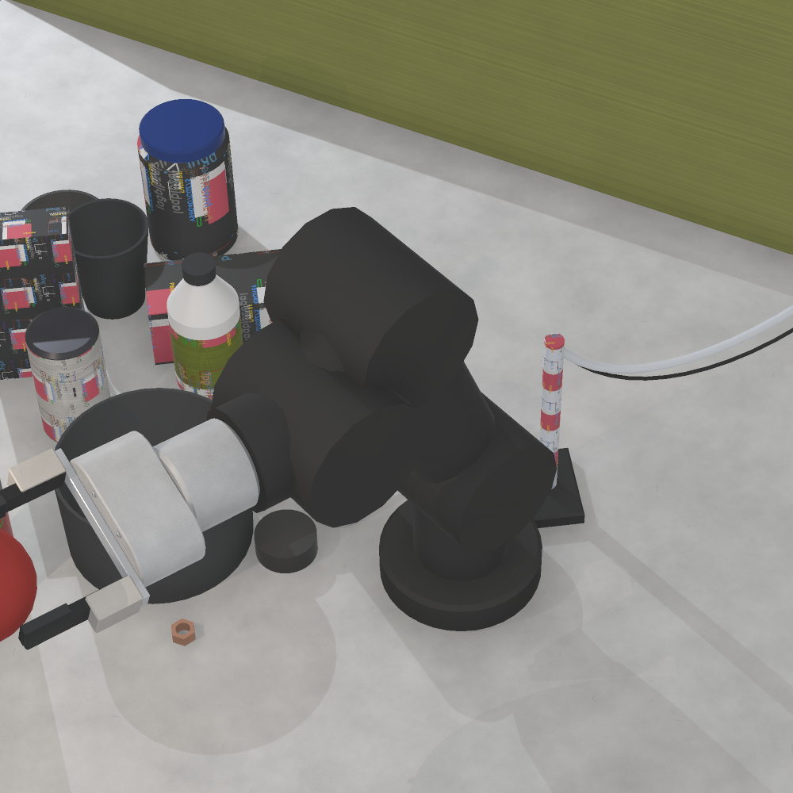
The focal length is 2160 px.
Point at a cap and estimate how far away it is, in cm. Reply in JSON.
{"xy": [285, 541], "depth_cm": 188.9}
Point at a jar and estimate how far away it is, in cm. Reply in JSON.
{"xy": [187, 179], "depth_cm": 207.3}
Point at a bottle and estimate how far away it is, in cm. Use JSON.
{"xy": [202, 325], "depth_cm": 194.4}
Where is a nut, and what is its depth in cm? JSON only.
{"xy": [183, 626], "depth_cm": 184.8}
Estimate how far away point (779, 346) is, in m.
2.070
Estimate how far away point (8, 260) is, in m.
1.947
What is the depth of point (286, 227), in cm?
219.6
